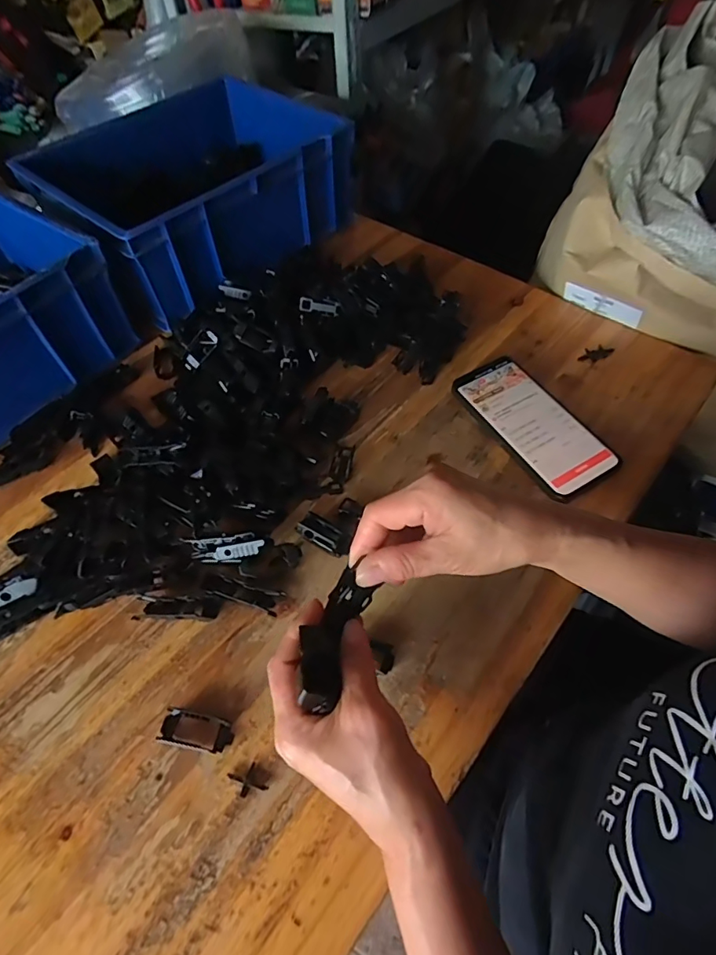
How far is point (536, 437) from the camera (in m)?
0.464
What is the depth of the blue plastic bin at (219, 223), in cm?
62.2
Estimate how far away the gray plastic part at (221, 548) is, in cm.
39.7
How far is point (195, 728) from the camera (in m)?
0.333
